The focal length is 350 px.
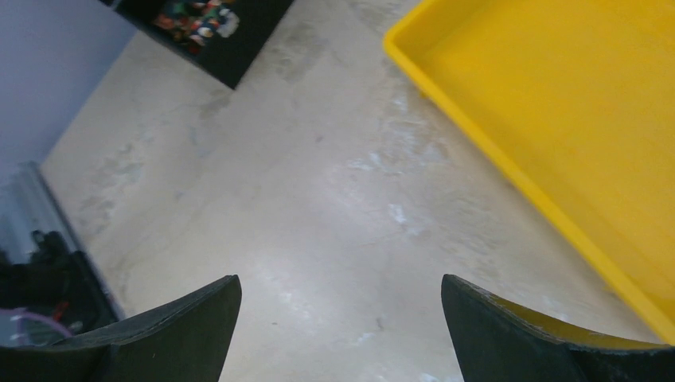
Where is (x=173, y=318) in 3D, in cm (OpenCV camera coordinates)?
(-4.4, 3.2, 8.8)

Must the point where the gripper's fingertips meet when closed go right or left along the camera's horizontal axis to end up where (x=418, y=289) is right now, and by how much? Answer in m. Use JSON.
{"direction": "right", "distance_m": 0.078}

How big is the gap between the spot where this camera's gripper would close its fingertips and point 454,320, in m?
0.049

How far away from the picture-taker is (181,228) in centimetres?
49.0

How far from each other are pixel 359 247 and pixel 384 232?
32 millimetres

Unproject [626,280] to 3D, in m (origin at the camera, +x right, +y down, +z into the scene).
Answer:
(0.200, 0.060, 0.241)

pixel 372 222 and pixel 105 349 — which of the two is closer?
pixel 105 349

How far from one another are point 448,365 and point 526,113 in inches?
10.26

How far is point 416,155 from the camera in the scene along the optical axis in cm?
38.4

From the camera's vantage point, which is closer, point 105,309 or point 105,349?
point 105,349

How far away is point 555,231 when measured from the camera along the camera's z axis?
317mm

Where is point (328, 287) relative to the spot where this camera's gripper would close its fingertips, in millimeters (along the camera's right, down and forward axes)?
(-15, 68, 242)

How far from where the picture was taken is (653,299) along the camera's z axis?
10.98 inches

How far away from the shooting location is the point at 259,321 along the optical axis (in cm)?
41.1

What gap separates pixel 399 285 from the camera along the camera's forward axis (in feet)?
1.179

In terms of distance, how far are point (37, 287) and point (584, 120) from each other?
719 mm

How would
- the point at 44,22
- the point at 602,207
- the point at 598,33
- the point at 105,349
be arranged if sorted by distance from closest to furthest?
the point at 105,349, the point at 602,207, the point at 598,33, the point at 44,22

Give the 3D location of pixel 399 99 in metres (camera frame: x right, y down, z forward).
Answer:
(0.066, -0.113, 0.408)

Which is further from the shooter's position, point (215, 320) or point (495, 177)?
point (495, 177)

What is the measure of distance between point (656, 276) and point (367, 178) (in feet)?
0.896

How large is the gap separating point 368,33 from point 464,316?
0.413 metres

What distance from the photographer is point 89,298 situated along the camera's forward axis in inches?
20.26

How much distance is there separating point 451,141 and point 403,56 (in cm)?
10.2

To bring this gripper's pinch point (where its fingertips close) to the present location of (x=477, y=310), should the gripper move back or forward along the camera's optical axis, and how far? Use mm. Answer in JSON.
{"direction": "back", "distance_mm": 42}

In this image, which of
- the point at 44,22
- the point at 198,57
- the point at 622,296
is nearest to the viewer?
the point at 622,296

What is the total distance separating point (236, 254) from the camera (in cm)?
44.5

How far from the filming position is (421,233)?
36.3 cm
